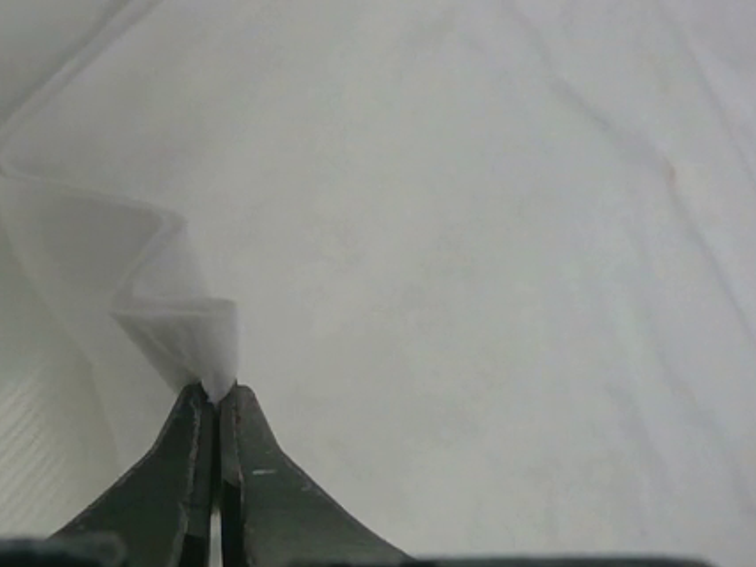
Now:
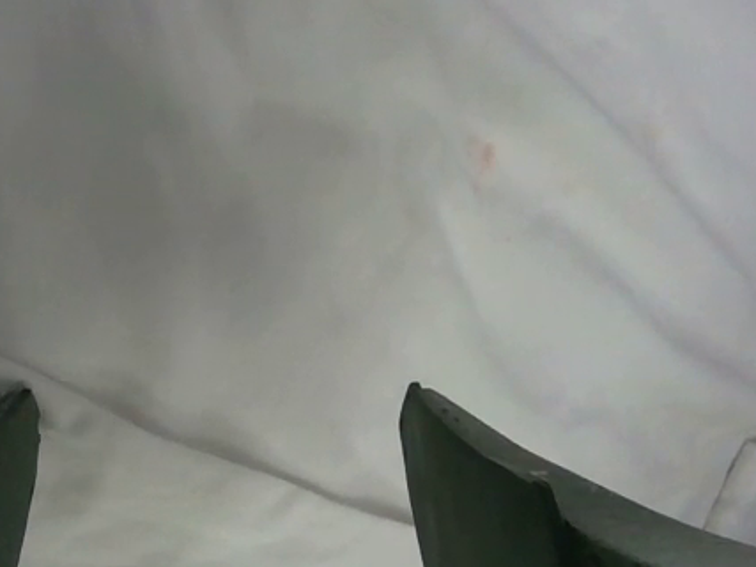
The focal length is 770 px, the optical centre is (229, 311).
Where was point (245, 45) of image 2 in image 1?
[584, 27]
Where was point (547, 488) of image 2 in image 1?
on the gripper
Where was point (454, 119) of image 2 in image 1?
[668, 128]
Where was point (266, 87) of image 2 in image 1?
[587, 56]
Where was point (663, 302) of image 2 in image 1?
out of view
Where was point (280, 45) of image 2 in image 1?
[599, 36]
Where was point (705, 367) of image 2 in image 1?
out of view
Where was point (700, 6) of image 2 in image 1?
out of view
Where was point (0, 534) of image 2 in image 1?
on the gripper
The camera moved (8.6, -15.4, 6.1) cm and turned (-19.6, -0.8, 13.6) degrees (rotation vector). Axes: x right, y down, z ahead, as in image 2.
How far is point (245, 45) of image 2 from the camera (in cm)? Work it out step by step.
Match in image 1: (584, 27)
Lens distortion: small
Corrected for the turn = (584, 27) rotated by (19.6, 0.8, -13.6) degrees = (554, -440)
Parallax in y = -440 − 45 = -485 px
Pixels from centre = -440 − 311 = -751 px
Depth = (focal length × move down − pixels from centre × move ahead) ÷ parallax = (770 × (-15.4) − (-751) × 6.1) ÷ (-485) = (-11858 − (-4581.1)) ÷ (-485) = -7276.9 ÷ (-485) = 15.0 cm
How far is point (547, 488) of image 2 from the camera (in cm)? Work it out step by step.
Match in image 1: it moves with the camera, so can't triangulate
Estimated depth ≈ 9.3 cm
